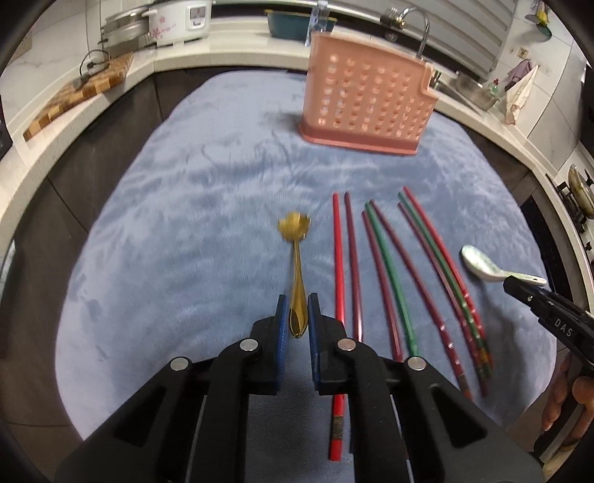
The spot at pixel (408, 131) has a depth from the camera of 27.6 centimeters.
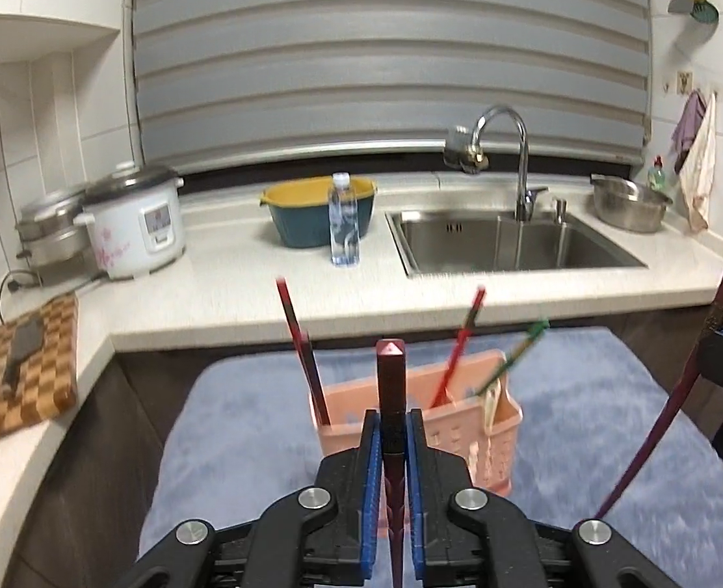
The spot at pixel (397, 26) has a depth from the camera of 95.3 centimeters.
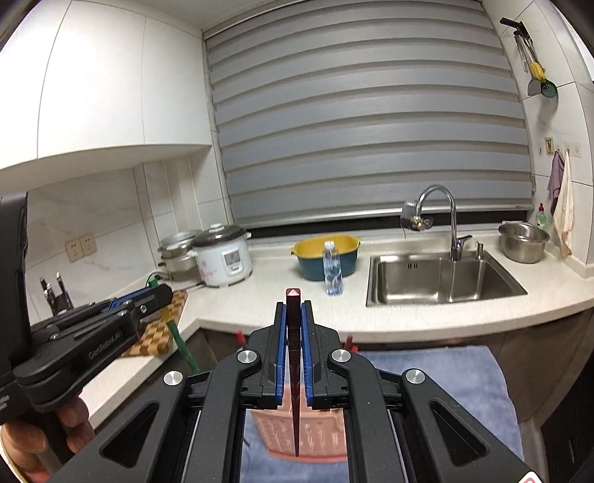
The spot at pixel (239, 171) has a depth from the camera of 124.0 centimeters.
